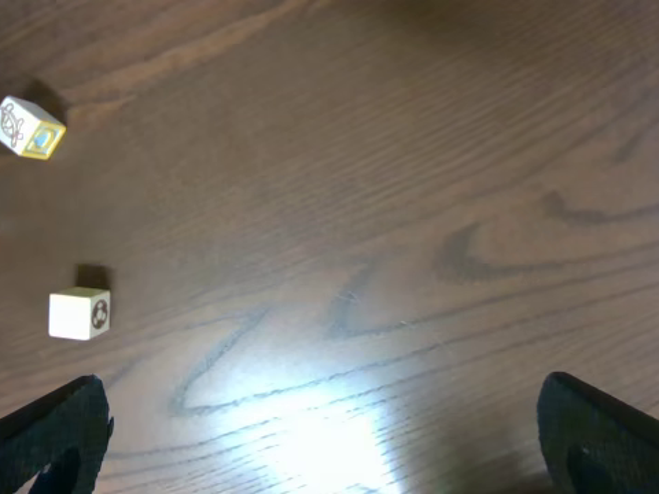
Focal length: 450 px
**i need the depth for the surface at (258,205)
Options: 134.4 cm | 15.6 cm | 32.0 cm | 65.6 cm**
32.0 cm

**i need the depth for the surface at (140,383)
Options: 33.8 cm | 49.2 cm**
33.8 cm

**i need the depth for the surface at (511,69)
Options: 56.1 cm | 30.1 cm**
30.1 cm

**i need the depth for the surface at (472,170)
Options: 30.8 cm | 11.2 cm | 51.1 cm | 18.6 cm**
30.8 cm

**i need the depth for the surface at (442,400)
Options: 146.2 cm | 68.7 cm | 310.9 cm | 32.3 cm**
32.3 cm

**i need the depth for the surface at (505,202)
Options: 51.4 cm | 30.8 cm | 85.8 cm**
30.8 cm

